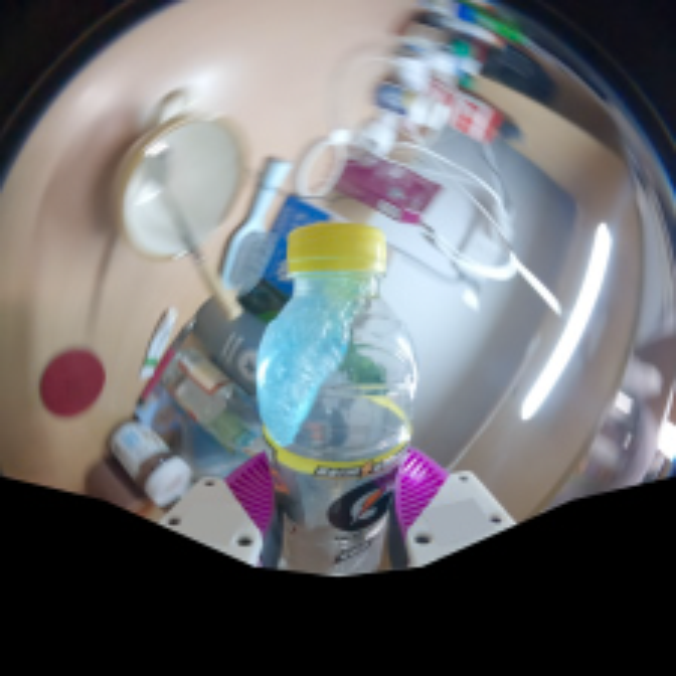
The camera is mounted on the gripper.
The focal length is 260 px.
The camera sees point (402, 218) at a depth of 36.3 centimetres.
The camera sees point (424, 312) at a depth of 55.8 centimetres.
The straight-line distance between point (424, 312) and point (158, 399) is 53.0 centimetres.
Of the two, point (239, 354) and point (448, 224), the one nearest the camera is point (239, 354).
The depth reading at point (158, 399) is 29.8 centimetres.
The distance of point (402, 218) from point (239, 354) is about 29.9 centimetres.
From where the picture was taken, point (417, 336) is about 56.7 centimetres away.
